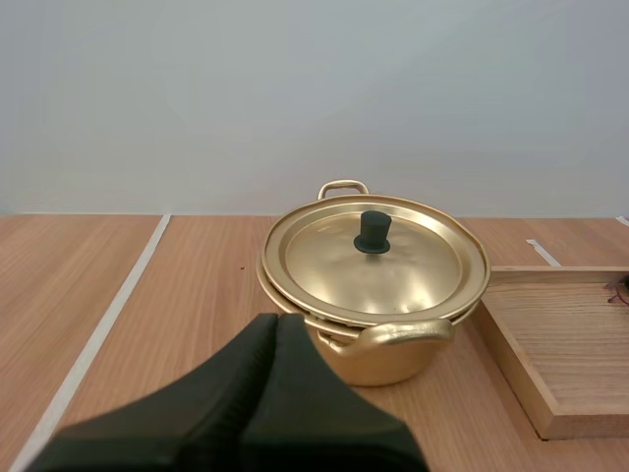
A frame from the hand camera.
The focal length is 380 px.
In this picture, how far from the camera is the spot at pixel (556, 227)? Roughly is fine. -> Approximately 0.50 m.
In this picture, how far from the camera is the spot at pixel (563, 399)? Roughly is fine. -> Approximately 0.26 m.
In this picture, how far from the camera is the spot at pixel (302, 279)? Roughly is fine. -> Approximately 0.26 m.
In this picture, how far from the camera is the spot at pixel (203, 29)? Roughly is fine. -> Approximately 0.38 m.
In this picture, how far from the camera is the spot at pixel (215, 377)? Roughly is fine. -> Approximately 0.08 m.
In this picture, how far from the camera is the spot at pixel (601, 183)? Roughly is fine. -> Approximately 0.50 m.
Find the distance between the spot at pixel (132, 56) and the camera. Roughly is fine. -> Approximately 0.39 m.
